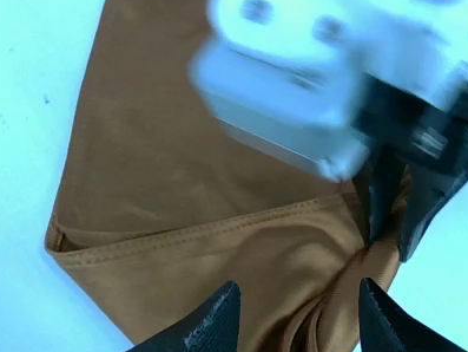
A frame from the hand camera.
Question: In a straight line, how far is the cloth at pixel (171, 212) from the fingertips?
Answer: approx 12.0 cm

